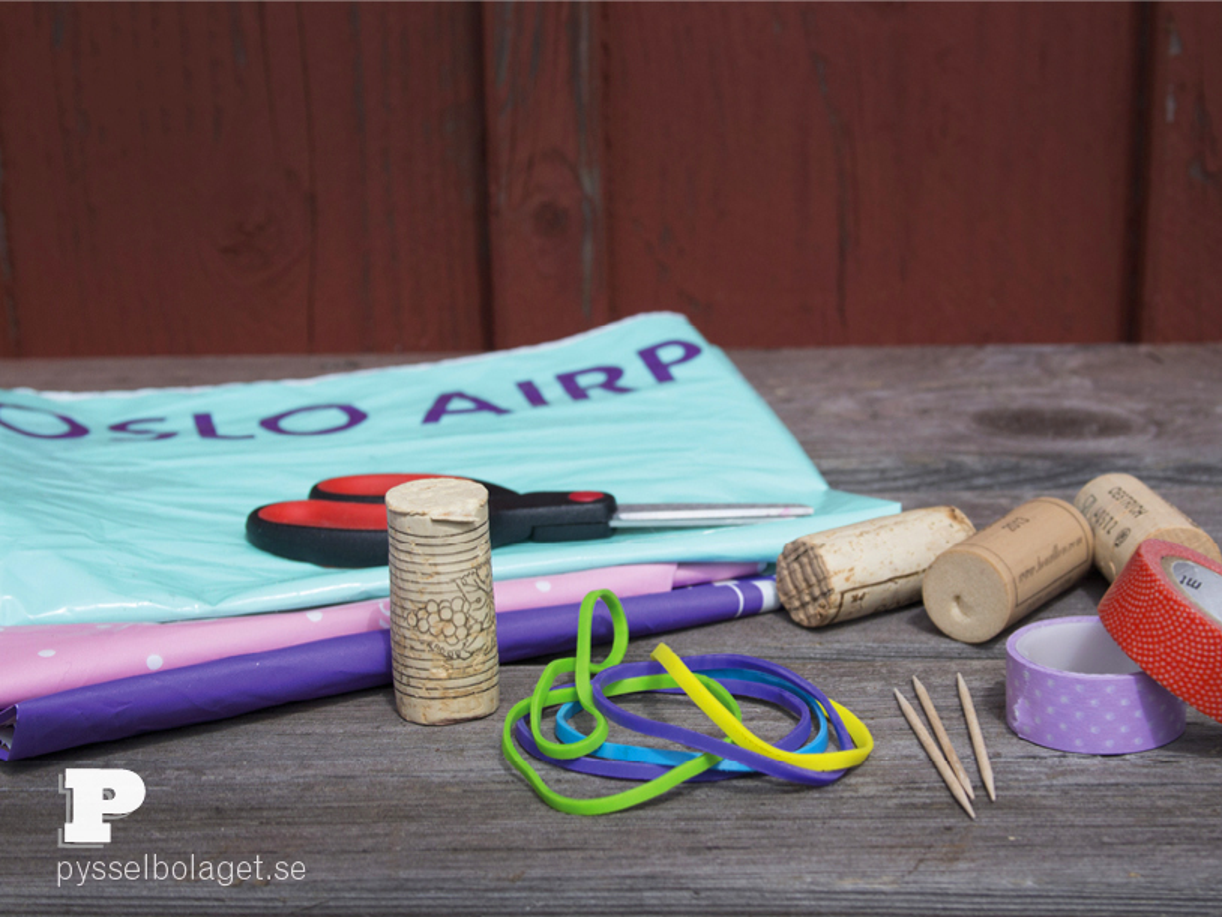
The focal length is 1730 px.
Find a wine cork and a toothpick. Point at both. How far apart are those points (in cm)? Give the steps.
Wine cork: at (443, 602), depth: about 37.0 cm
Toothpick: at (934, 754), depth: about 36.2 cm
Gap across the image: about 10.8 cm
Depth gap = 37.0 - 36.2 = 0.8 cm
Straight-line distance = sqrt(gap across the image^2 + depth gap^2) = sqrt(10.8^2 + 0.8^2) = 10.8 cm
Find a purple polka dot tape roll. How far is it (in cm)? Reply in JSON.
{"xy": [1084, 692], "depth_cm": 36.0}
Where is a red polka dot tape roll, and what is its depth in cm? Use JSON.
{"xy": [1215, 640], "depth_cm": 35.5}
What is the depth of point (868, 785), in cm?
35.3
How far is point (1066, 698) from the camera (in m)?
0.361
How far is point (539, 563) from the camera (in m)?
0.441
